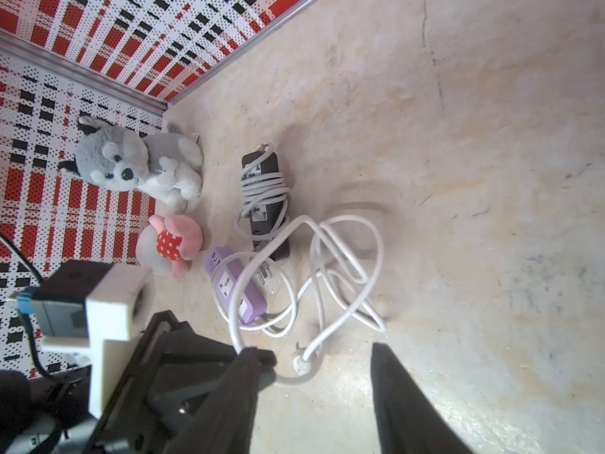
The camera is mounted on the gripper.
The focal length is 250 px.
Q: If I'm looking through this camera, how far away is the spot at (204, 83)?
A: 650 mm
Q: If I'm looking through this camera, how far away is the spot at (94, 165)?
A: 454 mm
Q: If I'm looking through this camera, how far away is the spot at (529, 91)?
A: 236 mm
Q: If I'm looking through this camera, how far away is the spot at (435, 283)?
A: 273 mm
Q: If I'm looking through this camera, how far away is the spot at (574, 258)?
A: 208 mm
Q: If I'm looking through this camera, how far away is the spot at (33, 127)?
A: 619 mm
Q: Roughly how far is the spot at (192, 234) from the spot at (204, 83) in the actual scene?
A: 368 mm
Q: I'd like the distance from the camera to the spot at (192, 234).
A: 552 mm
